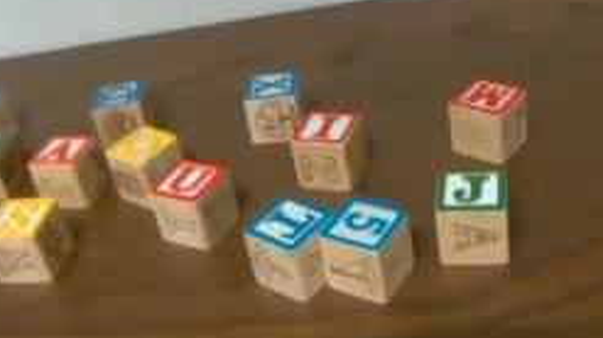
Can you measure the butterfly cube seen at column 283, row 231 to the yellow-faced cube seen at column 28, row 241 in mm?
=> 125
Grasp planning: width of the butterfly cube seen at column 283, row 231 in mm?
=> 34
